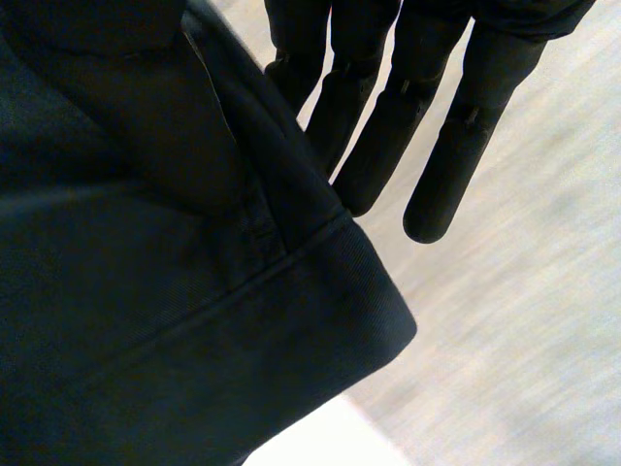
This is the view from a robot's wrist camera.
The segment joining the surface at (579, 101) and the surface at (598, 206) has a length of 13.1 cm.
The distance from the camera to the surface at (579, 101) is 46.2 cm.
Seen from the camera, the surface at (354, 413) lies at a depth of 51.9 cm.
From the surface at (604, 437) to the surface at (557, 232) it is 22.9 cm.
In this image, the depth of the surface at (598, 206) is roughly 44.0 cm.
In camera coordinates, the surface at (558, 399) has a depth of 43.7 cm.
